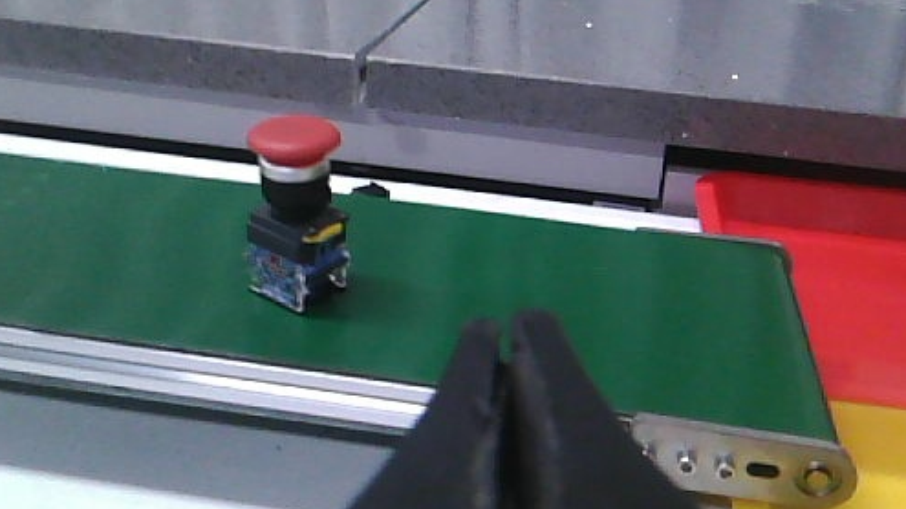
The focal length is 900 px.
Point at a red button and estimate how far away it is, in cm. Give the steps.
Location: (291, 141)
Opposite edges: (249, 141), (341, 141)
Span in the image = 341 − 249 = 92 px
Physical span ≈ 3.7 cm
Depth = focal length × physical span / span in the image = 900 × 3.7 / 92 = 36.2 cm
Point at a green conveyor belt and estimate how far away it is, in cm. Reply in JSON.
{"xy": [681, 324], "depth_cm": 39.1}
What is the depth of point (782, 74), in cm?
66.4
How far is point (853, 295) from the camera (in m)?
0.553
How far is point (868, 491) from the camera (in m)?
0.400
